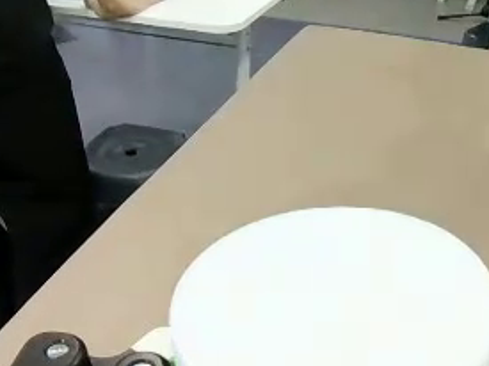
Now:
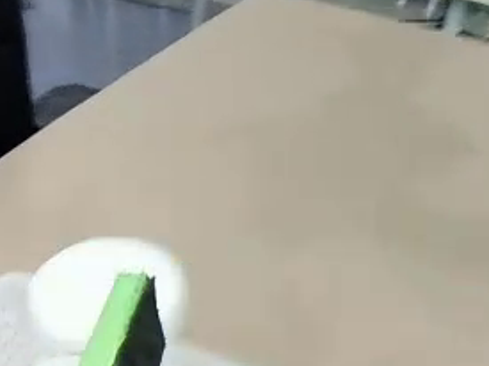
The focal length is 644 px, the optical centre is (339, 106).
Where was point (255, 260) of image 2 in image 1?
hidden
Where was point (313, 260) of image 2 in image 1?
hidden
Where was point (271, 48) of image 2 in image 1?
[333, 94]
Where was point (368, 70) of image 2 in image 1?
[437, 108]
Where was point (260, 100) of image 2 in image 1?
[332, 159]
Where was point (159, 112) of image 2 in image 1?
[230, 186]
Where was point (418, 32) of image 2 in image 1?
[479, 56]
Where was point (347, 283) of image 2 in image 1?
out of view
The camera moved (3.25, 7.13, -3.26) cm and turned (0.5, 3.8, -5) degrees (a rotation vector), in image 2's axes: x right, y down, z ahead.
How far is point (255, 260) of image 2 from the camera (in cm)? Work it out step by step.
Match in image 1: hidden, so can't triangulate
Depth ≈ 50.0 cm
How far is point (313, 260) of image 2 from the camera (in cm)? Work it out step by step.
Match in image 1: hidden, so can't triangulate
Depth ≈ 51.2 cm
